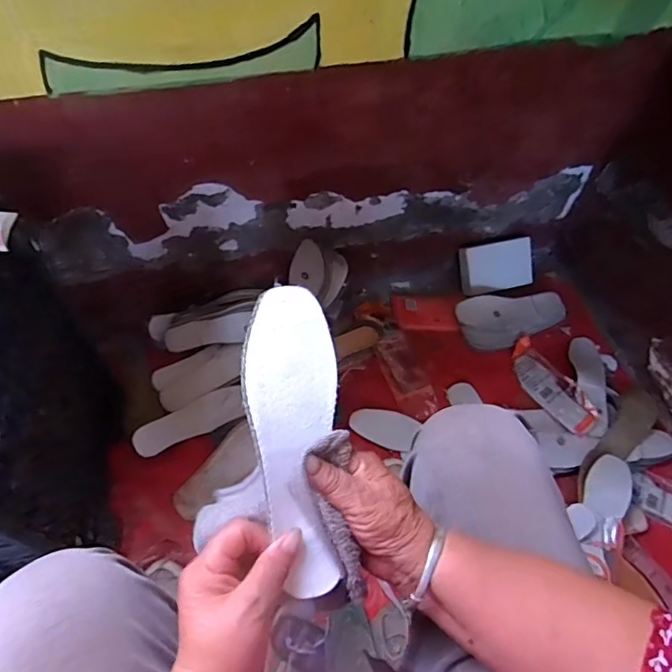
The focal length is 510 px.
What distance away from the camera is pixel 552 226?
1.19 metres

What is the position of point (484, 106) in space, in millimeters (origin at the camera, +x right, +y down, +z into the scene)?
(234, -362, 810)

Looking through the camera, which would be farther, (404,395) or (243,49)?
(404,395)

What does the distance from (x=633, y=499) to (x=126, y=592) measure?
32.99 inches

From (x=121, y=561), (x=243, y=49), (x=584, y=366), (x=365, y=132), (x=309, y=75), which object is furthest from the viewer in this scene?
(x=584, y=366)

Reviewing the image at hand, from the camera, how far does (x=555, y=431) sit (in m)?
0.95

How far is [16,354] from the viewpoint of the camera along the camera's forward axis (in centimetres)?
59.3

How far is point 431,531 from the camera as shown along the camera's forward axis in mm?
372

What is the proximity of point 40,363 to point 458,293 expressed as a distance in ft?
2.75

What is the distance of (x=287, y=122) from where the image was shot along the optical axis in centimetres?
73.8

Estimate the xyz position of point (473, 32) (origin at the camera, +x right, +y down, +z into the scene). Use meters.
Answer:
(0.194, -0.428, 0.724)

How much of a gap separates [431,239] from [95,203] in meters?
0.64

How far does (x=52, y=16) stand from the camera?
1.796ft

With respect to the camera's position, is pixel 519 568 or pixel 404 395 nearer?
pixel 519 568

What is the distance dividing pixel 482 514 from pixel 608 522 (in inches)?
21.45

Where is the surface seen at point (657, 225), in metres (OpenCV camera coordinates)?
(0.582, -0.200, 0.931)

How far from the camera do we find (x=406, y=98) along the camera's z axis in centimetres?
77.3

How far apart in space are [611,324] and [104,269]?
0.99m

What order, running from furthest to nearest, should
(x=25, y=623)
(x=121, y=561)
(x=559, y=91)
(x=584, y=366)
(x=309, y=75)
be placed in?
(x=584, y=366)
(x=559, y=91)
(x=309, y=75)
(x=121, y=561)
(x=25, y=623)

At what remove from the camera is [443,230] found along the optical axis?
1.07 metres

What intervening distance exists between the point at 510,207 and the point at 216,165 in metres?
0.61

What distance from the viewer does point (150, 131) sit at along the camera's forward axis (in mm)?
686

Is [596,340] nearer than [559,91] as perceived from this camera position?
No
